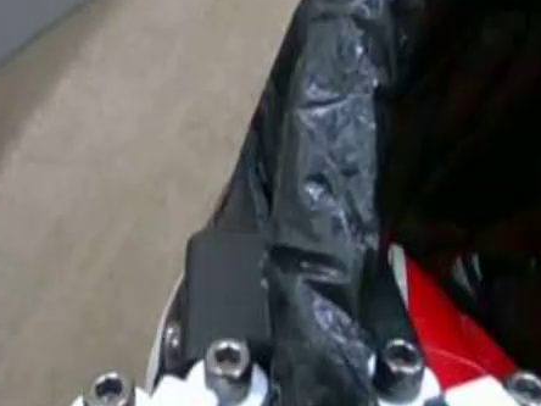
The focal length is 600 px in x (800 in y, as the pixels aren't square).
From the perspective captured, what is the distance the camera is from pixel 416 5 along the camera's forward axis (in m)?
0.120

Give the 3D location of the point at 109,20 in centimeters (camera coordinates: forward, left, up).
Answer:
(75.9, 20.9, 17.7)

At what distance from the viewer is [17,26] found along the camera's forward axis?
66.9 centimetres

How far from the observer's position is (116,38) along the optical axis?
2.450 feet

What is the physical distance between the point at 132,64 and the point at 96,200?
0.172 m

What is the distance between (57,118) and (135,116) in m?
0.088

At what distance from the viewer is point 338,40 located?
0.113 m

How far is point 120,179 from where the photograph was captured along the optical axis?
63.5cm

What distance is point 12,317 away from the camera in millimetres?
526

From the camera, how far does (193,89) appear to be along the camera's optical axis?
0.733 meters

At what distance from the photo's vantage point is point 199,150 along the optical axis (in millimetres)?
684

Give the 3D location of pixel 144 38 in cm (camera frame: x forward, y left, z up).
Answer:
(75.9, 16.3, 15.9)

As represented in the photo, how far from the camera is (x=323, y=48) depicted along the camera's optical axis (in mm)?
112

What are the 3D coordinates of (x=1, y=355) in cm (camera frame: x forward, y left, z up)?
(50.5, 23.6, -10.0)
